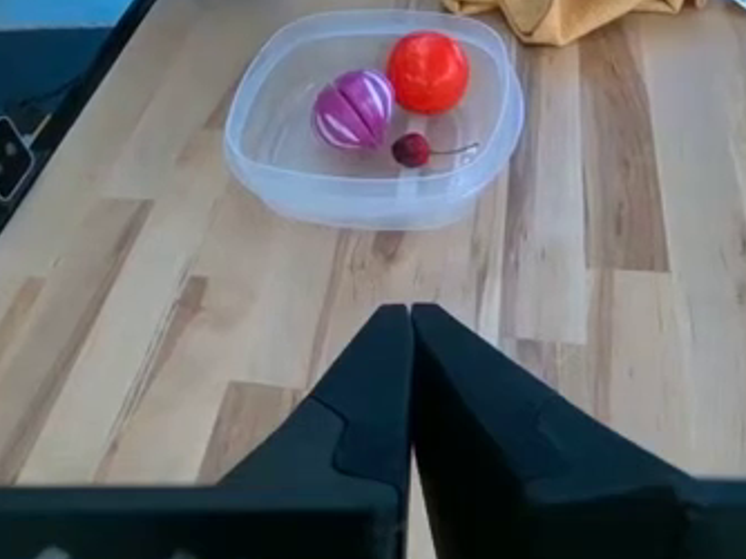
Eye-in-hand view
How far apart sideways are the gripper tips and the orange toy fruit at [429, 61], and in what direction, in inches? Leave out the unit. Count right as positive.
+1.7
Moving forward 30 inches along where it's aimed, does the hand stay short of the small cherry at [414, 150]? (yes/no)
No
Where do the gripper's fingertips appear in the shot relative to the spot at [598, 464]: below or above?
Above
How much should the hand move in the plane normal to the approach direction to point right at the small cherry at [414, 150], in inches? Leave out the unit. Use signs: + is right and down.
[+1.2, +2.7]
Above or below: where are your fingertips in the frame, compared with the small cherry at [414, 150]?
Below
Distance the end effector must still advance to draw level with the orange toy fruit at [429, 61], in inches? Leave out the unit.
14.5
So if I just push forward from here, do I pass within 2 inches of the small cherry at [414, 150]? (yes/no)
No
